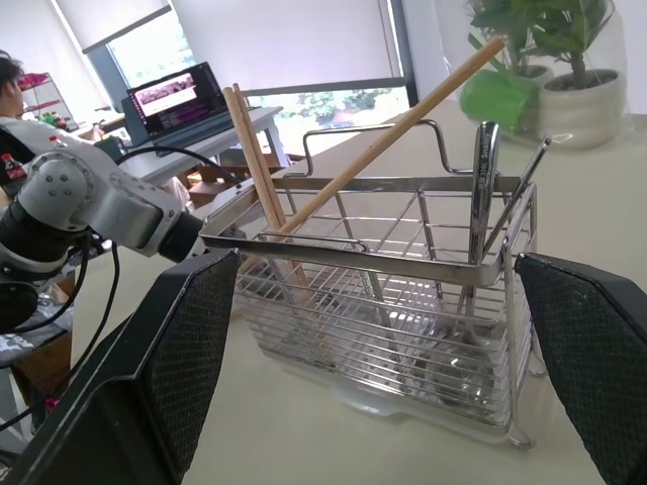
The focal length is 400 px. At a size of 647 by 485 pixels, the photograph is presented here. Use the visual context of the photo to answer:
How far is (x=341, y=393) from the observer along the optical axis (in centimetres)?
32.3

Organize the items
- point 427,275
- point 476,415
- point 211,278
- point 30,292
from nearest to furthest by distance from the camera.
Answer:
point 211,278, point 427,275, point 476,415, point 30,292

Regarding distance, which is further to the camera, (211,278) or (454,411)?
(454,411)

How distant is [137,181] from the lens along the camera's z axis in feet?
1.163

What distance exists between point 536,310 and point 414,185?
173 mm

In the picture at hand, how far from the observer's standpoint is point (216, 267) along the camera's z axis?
8.5 centimetres

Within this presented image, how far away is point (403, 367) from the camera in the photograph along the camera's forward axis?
0.272 m

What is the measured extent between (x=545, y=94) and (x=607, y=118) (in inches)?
3.71

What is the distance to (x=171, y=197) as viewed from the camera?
367 mm

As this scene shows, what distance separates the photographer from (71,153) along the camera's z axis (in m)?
0.321

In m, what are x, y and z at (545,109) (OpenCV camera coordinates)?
(0.312, -0.183, 0.545)

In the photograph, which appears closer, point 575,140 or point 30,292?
point 30,292

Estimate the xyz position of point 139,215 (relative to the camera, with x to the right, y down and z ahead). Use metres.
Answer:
(-0.152, -0.023, 0.335)

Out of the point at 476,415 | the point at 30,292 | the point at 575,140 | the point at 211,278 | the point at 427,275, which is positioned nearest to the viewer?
the point at 211,278

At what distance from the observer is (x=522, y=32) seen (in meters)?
0.512

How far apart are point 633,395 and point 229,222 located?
25.4 cm

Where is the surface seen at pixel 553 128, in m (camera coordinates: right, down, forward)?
(0.324, -0.158, 0.548)

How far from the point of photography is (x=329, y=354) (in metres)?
0.310

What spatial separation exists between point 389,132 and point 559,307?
0.156 m

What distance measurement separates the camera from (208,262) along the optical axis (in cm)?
8.5

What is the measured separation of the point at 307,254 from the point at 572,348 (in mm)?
151

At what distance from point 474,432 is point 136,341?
26.0cm

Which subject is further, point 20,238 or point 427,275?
point 20,238
